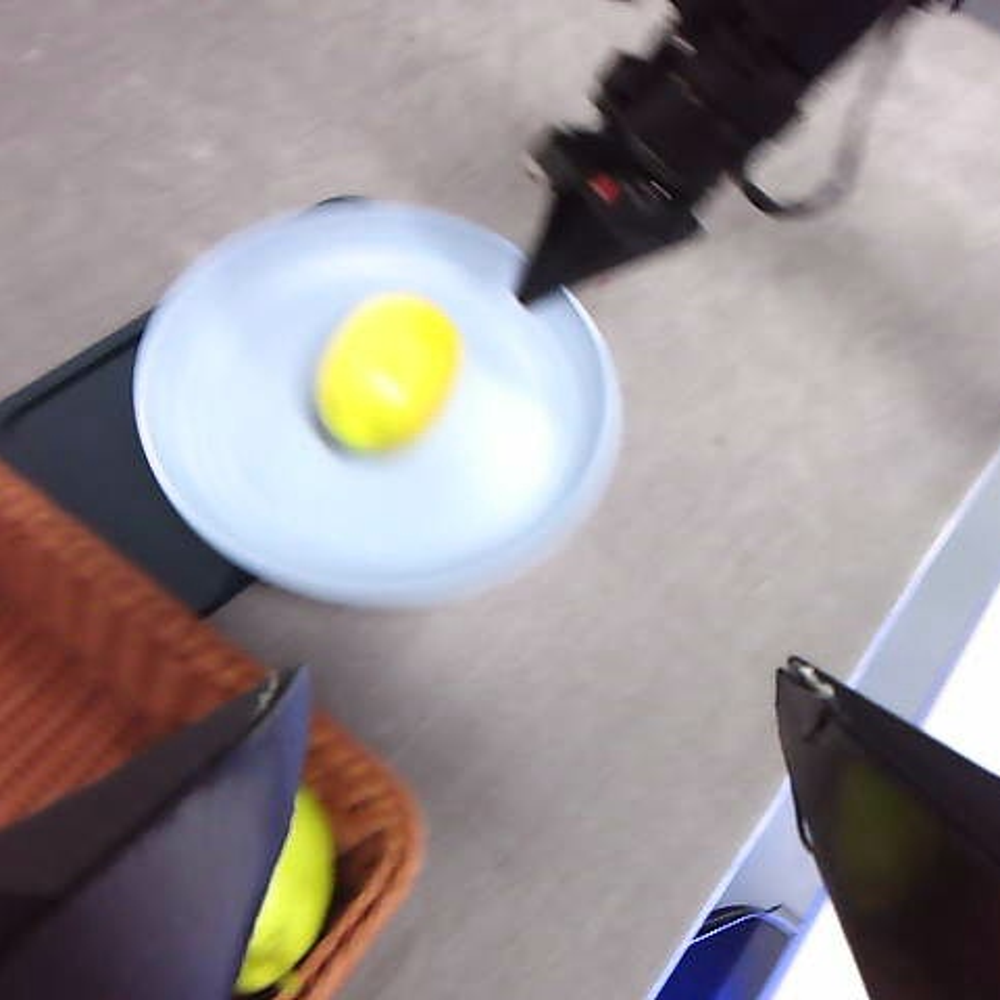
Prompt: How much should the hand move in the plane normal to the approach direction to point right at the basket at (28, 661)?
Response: 23 cm to the left, then 14 cm down

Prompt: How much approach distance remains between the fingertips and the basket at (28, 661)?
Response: 27 cm

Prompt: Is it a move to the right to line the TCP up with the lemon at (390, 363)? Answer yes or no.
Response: No

